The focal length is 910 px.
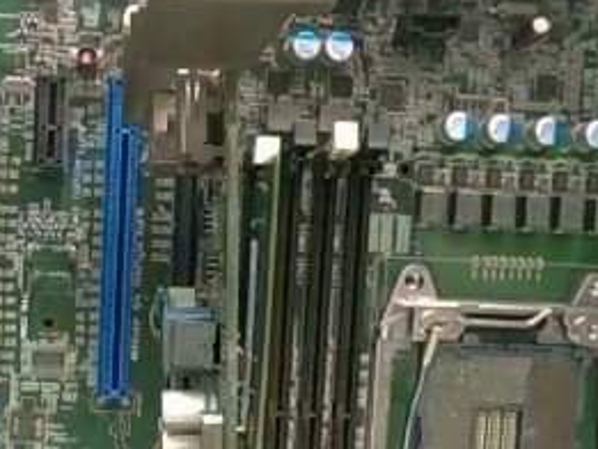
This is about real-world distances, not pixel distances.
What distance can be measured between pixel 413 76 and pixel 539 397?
103 millimetres

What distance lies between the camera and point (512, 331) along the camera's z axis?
28.2 centimetres

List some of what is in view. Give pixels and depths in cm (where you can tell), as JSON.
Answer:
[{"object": "CPU socket", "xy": [496, 445], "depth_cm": 28.1}, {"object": "narrow strip", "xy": [177, 445]}]

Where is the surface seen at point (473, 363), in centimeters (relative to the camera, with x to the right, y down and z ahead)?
(5.1, 4.2, 28.0)

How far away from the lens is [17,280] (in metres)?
0.252

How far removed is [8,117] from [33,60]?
18mm

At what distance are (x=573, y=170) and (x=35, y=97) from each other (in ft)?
0.525

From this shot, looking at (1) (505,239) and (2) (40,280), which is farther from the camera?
(1) (505,239)

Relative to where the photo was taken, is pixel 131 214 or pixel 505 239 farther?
pixel 505 239

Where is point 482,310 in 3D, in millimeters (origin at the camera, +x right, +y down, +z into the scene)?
(53, 26, 280)

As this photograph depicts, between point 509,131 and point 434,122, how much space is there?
0.074ft

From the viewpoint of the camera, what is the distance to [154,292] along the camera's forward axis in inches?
10.26

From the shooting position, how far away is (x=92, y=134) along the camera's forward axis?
25.8 cm

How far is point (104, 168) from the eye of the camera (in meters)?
0.259

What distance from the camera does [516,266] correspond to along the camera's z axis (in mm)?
284

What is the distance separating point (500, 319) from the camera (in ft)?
0.922

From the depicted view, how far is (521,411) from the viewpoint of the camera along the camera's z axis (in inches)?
11.13
